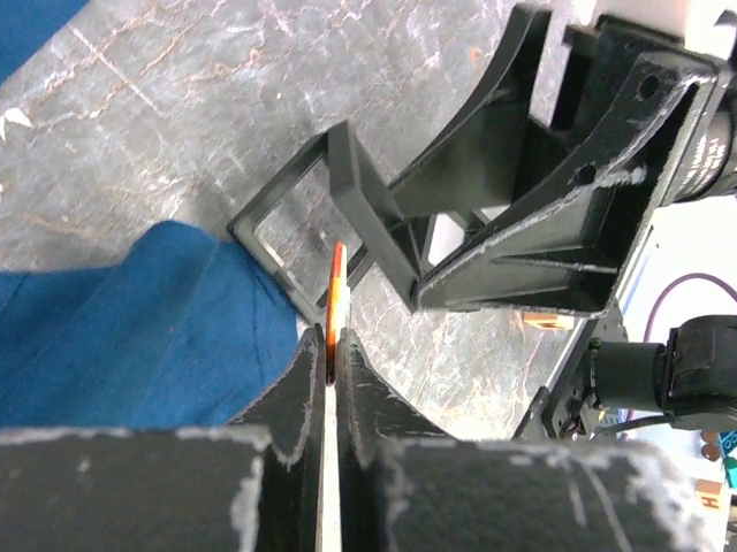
[request] Distance, the point at (x=29, y=319) to the point at (x=618, y=132) in centimetres? A rough figure will do. Answer in a sentence.
[reply] My estimate is 20 centimeters.
[request] Judging from the image, how far is the point at (x=402, y=135) from the point at (x=650, y=84) in centimetres? A rough figure will do. Tell me briefly.
[reply] Roughly 18 centimeters in a straight line.
[request] What distance separates the point at (x=402, y=135) from the camera in centimetres? A rough figure will do. Answer in a sentence.
[reply] Its depth is about 33 centimeters.
